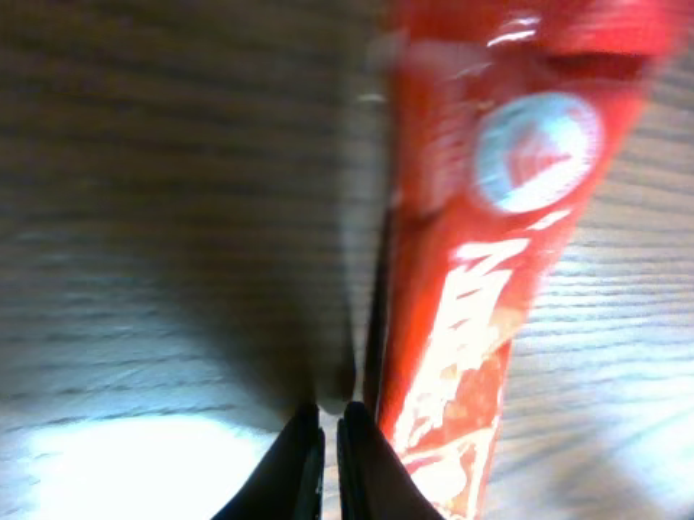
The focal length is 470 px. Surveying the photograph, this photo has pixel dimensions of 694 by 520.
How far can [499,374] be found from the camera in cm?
11.2

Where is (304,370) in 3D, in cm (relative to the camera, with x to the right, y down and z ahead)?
(-0.8, 2.0, 8.7)

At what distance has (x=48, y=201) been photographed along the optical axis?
5.2 cm

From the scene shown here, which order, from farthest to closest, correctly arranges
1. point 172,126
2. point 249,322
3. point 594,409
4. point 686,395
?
point 686,395, point 594,409, point 249,322, point 172,126

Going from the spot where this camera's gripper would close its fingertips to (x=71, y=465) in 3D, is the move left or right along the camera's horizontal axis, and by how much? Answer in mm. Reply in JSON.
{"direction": "left", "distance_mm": 40}

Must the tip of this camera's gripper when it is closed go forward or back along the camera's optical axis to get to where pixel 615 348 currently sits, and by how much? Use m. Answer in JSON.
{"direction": "forward", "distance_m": 0.044}

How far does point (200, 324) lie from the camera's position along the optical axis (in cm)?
7.1

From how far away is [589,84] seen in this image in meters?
0.076

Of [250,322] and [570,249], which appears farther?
[570,249]

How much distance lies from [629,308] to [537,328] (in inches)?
1.35

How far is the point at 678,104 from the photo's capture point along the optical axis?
0.294ft

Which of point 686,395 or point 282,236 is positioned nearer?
point 282,236

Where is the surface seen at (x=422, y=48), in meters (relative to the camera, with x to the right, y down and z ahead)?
(0.010, -0.027, 0.061)

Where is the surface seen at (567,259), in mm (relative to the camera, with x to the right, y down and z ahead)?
(47, 0, 103)

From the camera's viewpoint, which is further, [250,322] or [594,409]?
[594,409]

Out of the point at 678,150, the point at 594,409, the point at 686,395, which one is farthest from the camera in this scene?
the point at 686,395

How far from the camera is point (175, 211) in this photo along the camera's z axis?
5.9 centimetres

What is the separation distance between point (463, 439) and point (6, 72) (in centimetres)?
11.5

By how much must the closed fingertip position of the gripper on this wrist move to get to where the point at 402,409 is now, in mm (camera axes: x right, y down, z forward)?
(18, -2, 4)

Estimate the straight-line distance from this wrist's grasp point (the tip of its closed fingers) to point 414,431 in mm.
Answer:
24

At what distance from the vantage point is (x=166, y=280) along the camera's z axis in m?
0.064

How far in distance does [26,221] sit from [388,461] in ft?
0.184

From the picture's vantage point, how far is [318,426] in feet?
0.258

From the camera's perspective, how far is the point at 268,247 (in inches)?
2.70

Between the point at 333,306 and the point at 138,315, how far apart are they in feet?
0.103

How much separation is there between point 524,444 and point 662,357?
5.5 cm

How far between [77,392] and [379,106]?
0.061m
